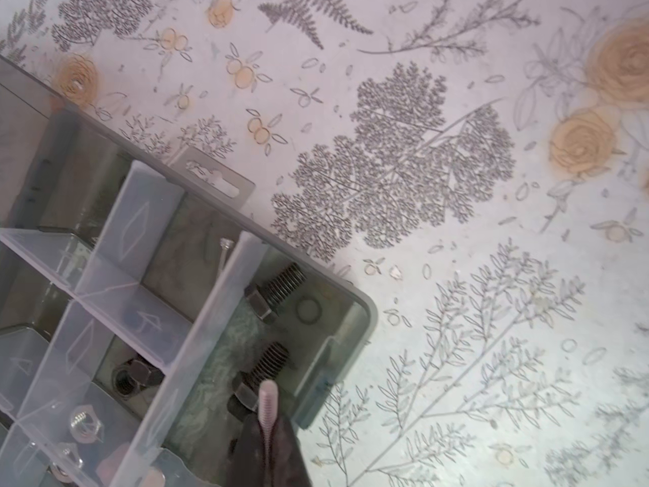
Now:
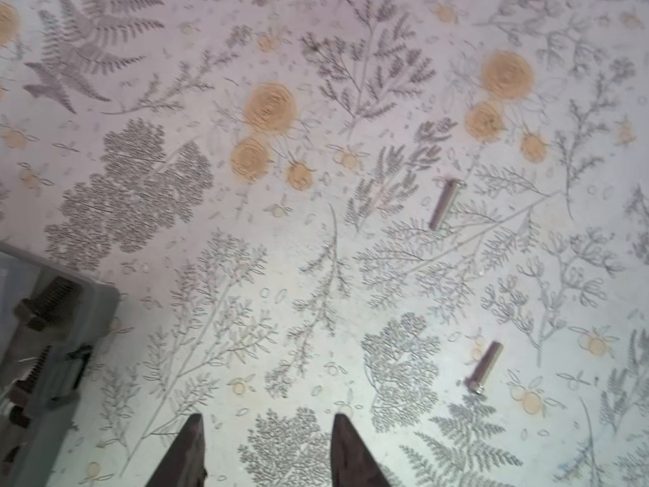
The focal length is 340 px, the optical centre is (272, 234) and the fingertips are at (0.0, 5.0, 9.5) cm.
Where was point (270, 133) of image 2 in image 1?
[627, 107]
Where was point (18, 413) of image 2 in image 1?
[234, 402]
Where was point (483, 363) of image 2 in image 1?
out of view
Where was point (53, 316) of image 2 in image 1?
[281, 307]
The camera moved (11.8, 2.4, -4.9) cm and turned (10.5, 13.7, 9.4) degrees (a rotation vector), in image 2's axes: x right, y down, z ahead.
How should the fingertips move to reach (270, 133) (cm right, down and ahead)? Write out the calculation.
In image 1: (627, 107)
Lens distortion: small
With the camera's turn undone = (627, 107) rotated by (-10.5, -13.7, -9.4) degrees = (462, 152)
Shift in x = 462 − 270 = 192 px
Pixels from centre = 462 − 272 = 190 px
Depth = (focal length × move right − pixels from centre × move ahead) / shift = (340 × 11.8 − 190 × (-4.9)) / 192 = (4012 − (-931)) / 192 = 4943 / 192 = 25.7 cm
Right of the camera ≈ -0.2 cm
Down from the camera ≈ -7.1 cm
Offset = (right, down, depth) − fingertips = (-0.2, -7.1, 25.7) − (0.0, 5.0, 9.5) = (-0.2, -12.1, 16.2) cm
Is that point where the fingertips would close? no
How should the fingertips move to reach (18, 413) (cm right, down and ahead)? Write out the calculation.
In image 1: (234, 402)
Lens distortion: small
With the camera's turn undone = (234, 402) rotated by (-10.5, -13.7, -9.4) degrees = (177, 512)
Shift in x = 177 − 18 = 159 px
Pixels from centre = 177 − 272 = -95 px
Depth = (focal length × move right − pixels from centre × move ahead) / shift = (340 × 11.8 − (-95) × (-4.9)) / 159 = (4012 − 465.5) / 159 = 3546.5 / 159 = 22.3 cm
Right of the camera ≈ -16.7 cm
Down from the camera ≈ 11.0 cm
Offset = (right, down, depth) − fingertips = (-16.7, 11.0, 22.3) − (0.0, 5.0, 9.5) = (-16.7, 6.0, 12.8) cm
Is that point where the fingertips would close? no
